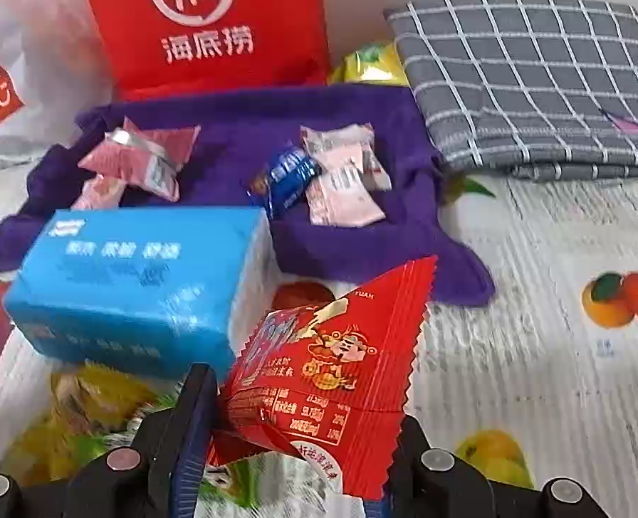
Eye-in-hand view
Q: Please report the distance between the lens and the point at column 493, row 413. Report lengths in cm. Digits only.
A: 20.8
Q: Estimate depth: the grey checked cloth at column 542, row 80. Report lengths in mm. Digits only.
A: 375
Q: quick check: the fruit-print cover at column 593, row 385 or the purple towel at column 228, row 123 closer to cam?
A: fruit-print cover
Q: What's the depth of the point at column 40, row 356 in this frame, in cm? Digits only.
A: 25.1
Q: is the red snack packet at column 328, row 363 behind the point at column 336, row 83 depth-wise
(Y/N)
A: N
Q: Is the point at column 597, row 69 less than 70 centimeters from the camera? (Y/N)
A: Y
